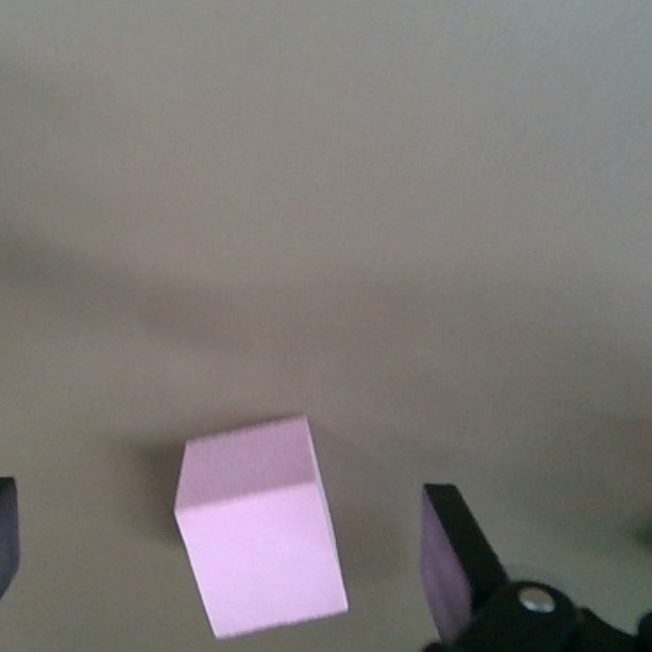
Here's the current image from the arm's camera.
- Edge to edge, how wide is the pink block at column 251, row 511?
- 2.3 inches
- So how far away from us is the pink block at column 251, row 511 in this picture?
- 10.7 inches
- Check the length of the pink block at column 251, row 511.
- 3.3 inches
